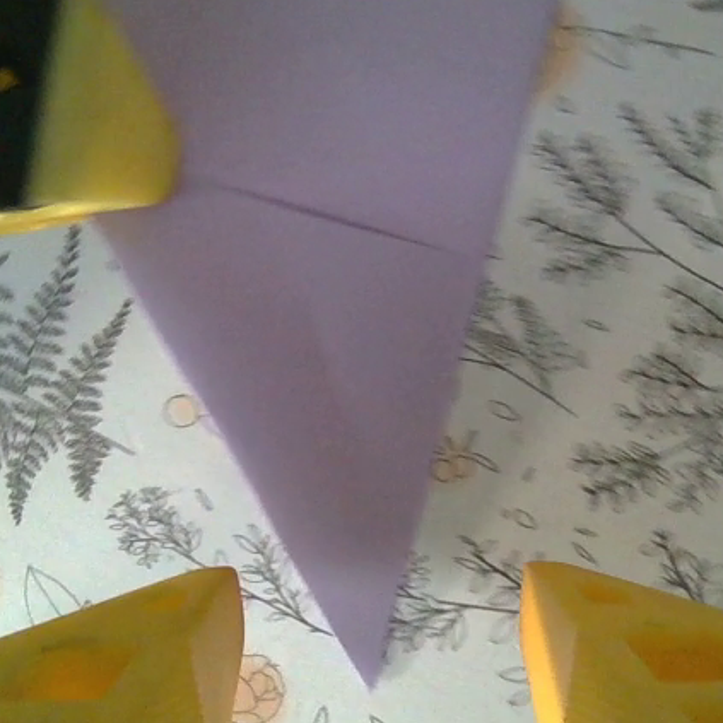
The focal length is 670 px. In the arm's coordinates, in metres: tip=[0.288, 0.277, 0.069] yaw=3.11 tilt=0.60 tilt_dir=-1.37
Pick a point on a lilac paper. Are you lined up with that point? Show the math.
Lilac paper: at (344, 77)
Going straight down, the gripper lands at: (420, 537)
Offset right in the image ≈ -0.014 m
Offset up in the image ≈ 0.108 m
Image right, in the arm's axes = (cos(yaw), sin(yaw)) = (cos(3.11), sin(3.11)) = (-1.000, 0.032)
Image up, in the arm's axes = (-sin(yaw), cos(yaw)) = (-0.032, -1.000)
Move = offset right × image right + offset up × image up = -0.014 × (-1.000, 0.032) + 0.108 × (-0.032, -1.000) = (0.011, -0.108) m
New position = tip + move = (0.288, 0.277) + (0.011, -0.108) = (0.299, 0.169) m
Length of the move = √(0.011² + (-0.108)²) = 0.109 m
Lined up (within 0.02 m)? 0.109 ≥ 0.02, so no
